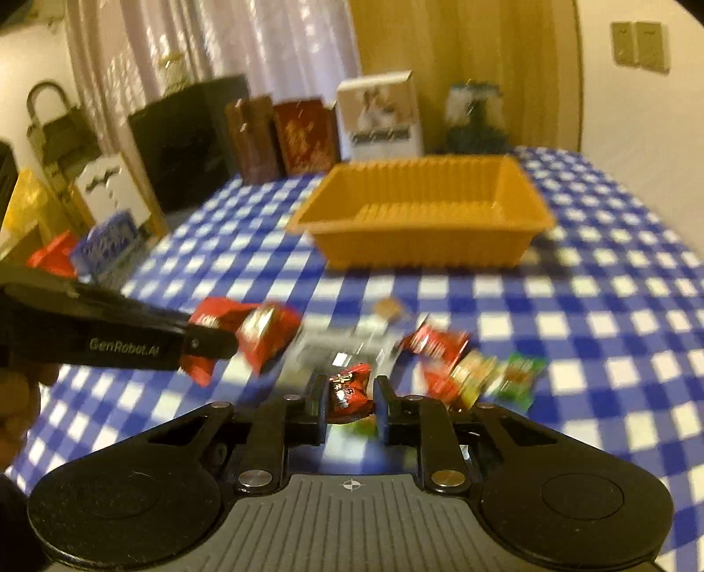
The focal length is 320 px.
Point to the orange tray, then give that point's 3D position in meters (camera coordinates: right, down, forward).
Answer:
[423,247], at (0.073, -0.058, 0.328)

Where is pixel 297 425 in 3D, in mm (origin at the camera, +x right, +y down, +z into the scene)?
(-15, 33, 85)

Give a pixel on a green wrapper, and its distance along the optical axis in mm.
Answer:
(519, 379), 208 mm

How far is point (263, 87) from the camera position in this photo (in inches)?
52.39

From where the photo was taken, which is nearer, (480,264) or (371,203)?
(480,264)

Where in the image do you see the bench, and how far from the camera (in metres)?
(594,308), 0.256 metres

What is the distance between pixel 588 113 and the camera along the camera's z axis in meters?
0.505

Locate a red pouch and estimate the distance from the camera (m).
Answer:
(268, 335), 0.276 m

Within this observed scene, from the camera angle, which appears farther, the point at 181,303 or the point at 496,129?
the point at 496,129

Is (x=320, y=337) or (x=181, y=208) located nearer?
(x=320, y=337)

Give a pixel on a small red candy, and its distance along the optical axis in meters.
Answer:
(349, 392), 0.127 meters

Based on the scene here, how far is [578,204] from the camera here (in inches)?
16.22

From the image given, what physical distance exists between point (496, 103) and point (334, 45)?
3.555 feet

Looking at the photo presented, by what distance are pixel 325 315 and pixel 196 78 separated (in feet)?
5.471

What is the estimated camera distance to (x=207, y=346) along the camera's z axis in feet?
0.546

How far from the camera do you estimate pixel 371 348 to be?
0.249 meters

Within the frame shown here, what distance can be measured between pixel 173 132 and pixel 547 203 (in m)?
0.967

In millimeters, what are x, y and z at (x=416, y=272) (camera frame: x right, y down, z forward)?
(69, -33, 345)

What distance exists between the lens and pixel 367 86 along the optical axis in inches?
19.20

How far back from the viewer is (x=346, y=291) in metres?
0.343

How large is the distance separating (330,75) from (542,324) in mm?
1500

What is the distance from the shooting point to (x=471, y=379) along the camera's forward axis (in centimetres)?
22.1
